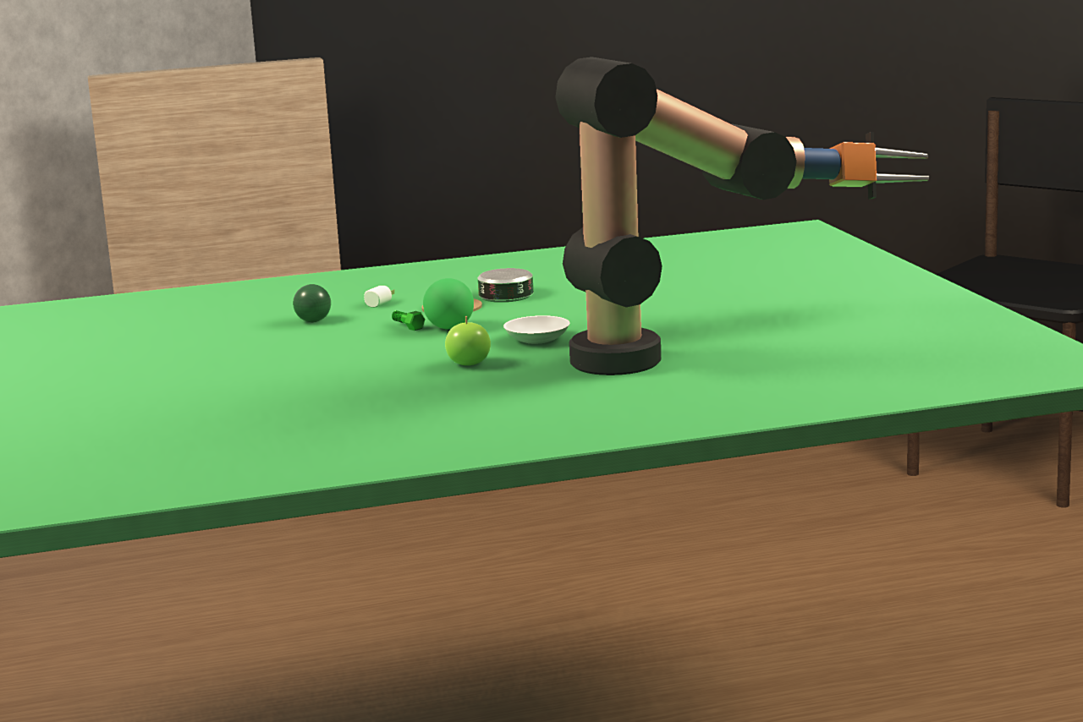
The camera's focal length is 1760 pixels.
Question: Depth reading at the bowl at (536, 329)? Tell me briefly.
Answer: Depth: 249 centimeters.

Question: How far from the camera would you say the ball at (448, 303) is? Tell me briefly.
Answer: Depth: 250 centimeters.

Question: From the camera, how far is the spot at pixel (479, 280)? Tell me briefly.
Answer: Roughly 269 centimeters.

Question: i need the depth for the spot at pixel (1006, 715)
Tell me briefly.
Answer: The camera is 306 centimeters from the spot at pixel (1006, 715).

